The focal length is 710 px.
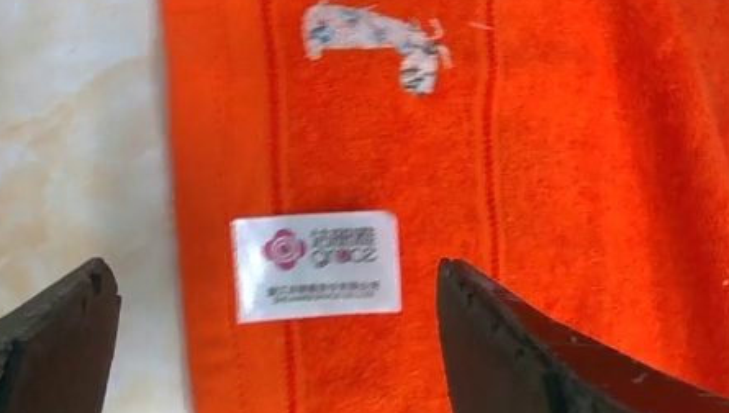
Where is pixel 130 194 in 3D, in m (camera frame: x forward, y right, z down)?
(0.189, -0.065, -0.003)

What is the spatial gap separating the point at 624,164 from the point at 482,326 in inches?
6.11

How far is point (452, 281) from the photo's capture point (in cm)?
14.3

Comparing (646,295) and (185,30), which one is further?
(646,295)

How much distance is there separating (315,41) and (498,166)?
73 mm

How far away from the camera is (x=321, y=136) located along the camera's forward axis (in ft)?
0.687

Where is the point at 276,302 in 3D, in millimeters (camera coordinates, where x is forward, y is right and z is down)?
(206, -26, 28)

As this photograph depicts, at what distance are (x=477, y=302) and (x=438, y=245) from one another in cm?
10.4

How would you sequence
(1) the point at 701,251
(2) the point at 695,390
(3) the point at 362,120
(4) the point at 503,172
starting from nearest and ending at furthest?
(2) the point at 695,390 → (3) the point at 362,120 → (4) the point at 503,172 → (1) the point at 701,251

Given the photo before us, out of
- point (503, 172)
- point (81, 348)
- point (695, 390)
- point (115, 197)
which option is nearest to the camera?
point (695, 390)

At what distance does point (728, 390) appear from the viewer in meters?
0.266

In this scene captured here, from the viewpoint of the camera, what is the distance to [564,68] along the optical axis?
0.796 feet

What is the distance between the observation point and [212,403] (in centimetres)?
20.1

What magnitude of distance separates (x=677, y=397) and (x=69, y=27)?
0.163m

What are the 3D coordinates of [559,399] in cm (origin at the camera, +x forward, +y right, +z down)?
(9.0, 2.3, 2.3)

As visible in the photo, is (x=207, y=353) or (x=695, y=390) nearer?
(x=695, y=390)

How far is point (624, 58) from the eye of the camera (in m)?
0.251

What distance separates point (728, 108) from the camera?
10.85 inches

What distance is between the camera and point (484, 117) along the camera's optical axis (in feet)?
0.763

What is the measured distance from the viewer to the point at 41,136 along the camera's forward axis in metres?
0.178

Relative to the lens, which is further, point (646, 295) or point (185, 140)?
point (646, 295)

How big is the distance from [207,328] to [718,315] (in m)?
0.178
